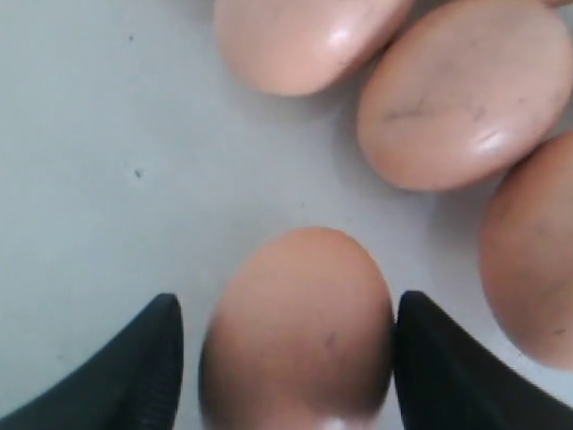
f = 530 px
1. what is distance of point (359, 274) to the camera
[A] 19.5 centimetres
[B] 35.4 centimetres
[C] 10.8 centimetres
C
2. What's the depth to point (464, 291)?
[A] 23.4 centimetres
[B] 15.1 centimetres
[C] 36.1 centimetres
B
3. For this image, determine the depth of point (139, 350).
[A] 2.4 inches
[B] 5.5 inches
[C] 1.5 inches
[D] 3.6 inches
D
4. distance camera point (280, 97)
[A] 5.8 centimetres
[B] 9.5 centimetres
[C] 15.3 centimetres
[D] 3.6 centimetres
C
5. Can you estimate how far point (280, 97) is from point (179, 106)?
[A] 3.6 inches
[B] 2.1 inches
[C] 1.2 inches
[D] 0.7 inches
C
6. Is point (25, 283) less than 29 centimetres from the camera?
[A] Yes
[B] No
A
